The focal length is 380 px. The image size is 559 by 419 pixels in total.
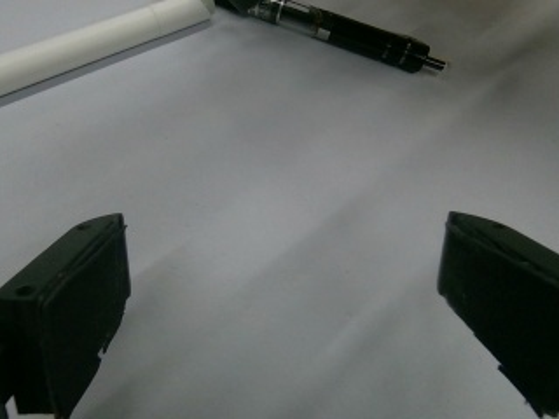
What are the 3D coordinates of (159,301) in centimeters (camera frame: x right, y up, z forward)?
(-3.7, -2.8, 11.3)

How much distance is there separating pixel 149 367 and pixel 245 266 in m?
0.04

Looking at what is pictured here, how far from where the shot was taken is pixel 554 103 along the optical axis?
18.5 centimetres

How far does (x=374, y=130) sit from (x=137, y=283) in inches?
4.31

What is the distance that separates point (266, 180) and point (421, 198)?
2.33 inches

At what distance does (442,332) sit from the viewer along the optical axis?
125 mm

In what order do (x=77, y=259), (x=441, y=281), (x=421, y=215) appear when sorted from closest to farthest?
(x=77, y=259) → (x=441, y=281) → (x=421, y=215)

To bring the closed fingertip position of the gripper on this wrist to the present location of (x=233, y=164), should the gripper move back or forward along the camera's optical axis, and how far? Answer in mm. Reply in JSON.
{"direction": "forward", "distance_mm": 26}

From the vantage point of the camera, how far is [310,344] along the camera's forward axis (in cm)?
11.6

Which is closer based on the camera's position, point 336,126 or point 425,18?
point 336,126

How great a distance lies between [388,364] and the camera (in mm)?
118

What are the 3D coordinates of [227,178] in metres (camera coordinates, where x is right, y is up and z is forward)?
(-0.019, 0.011, 0.137)

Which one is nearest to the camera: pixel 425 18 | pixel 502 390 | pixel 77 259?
pixel 77 259

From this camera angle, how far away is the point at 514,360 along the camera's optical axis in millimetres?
75

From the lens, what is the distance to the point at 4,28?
150mm

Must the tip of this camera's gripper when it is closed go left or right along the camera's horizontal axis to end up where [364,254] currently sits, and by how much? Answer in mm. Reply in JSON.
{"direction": "right", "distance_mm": 30}

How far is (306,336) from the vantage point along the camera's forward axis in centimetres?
11.7

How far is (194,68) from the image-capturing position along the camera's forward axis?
158 mm

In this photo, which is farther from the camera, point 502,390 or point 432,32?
point 432,32

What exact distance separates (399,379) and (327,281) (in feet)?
0.12

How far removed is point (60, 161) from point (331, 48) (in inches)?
4.97

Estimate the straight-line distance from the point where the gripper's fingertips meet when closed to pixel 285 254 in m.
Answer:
0.02

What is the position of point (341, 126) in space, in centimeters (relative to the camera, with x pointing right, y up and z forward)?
(2.5, 3.4, 15.7)

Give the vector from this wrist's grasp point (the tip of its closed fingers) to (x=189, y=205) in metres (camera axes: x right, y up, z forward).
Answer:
(-0.030, 0.009, 0.015)

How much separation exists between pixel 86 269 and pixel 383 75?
15.2cm

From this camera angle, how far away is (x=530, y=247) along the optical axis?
0.08 meters

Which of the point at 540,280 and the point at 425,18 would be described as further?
the point at 425,18
